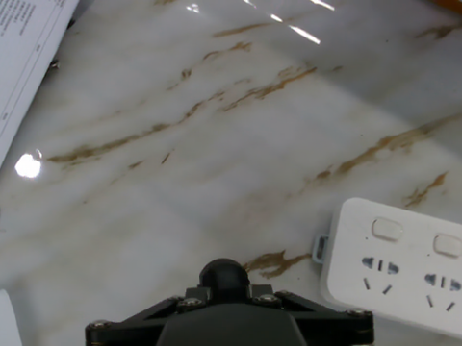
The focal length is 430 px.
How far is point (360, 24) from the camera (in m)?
0.38
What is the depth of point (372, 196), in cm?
33.5
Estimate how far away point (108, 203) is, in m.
0.33
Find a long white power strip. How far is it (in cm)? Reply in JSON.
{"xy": [440, 274], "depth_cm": 28.9}
